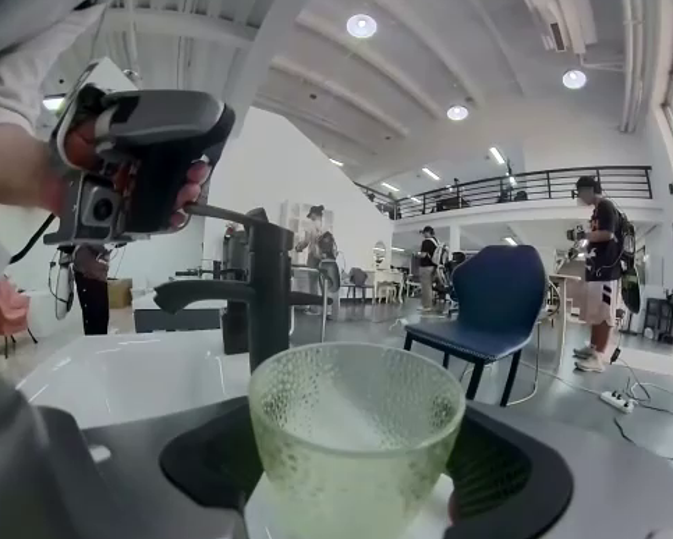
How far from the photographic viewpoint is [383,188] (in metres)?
9.266

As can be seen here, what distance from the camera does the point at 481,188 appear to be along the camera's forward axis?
5.533m

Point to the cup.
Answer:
(356, 433)

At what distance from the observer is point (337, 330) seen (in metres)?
2.272

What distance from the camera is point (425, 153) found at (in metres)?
6.690

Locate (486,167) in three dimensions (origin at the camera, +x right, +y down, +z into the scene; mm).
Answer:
(5444, -3995, 6441)

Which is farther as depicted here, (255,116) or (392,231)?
(392,231)

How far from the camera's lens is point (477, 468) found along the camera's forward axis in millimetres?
45

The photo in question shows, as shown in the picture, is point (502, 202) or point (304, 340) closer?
point (304, 340)

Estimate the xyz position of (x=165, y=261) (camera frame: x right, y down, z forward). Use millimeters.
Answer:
(-4036, -305, 4332)

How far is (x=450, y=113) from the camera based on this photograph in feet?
13.833

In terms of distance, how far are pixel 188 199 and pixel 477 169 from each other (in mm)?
9334

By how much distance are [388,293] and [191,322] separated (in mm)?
4674

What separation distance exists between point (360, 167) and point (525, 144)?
622.2 cm

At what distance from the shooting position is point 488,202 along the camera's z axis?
17.806 feet

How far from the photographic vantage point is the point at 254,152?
3.180 meters

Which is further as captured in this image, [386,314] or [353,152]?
[353,152]

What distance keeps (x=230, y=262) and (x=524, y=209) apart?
616.8 centimetres
